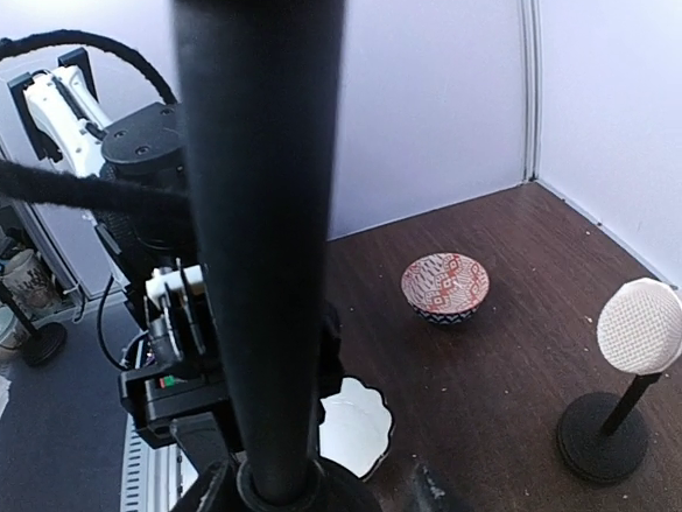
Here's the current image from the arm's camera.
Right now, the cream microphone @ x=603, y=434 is 39.5 cm from the gripper tips.
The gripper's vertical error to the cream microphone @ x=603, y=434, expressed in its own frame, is 20.0 cm down.
